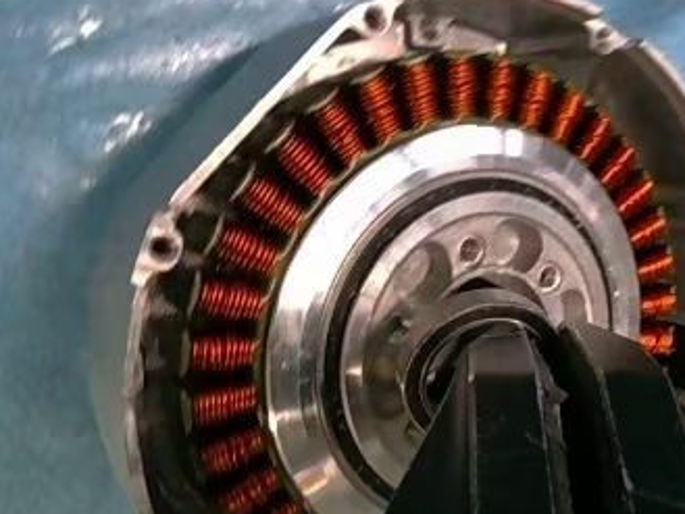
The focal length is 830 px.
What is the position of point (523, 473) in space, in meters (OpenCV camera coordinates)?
(0.015, 0.018, 0.065)

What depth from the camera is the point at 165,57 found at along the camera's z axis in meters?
0.11

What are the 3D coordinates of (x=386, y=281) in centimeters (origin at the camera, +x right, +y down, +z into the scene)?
(0.6, 0.3, 10.3)

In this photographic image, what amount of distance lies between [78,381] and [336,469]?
3.8 centimetres

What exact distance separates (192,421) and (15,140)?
4.2cm

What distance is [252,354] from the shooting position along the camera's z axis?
0.10 m

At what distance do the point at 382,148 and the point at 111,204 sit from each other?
0.124ft

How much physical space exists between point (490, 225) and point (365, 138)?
21mm

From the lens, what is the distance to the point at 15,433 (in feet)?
0.37

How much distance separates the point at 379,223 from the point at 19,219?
0.150ft

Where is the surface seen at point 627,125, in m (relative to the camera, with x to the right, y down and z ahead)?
(0.043, -0.020, 0.119)

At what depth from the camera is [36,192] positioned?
11.0cm

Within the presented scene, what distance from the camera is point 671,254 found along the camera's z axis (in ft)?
0.41

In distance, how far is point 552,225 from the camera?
0.364 feet

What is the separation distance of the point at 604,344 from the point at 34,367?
7.3 centimetres

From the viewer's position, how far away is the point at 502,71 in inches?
4.24

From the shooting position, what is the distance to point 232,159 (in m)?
0.10

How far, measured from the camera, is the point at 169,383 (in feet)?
0.32
